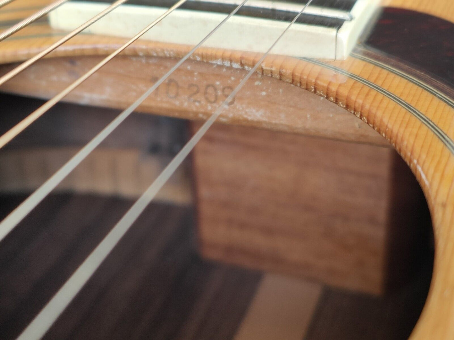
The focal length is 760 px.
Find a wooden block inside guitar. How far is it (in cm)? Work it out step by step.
Pixel: (307, 206)
Opposite edges: (196, 177), (419, 236)
Size in the image = sqrt((419 - 196)**2 + (236 - 177)**2) = 231 px
Physical size ~ 6.8 cm
Depth = focal length * physical size / size in the image = 760 * 6.8 / 231 = 22.4 cm
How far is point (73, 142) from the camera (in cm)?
24.6
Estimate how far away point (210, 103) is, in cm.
15.3
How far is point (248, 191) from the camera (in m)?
0.23
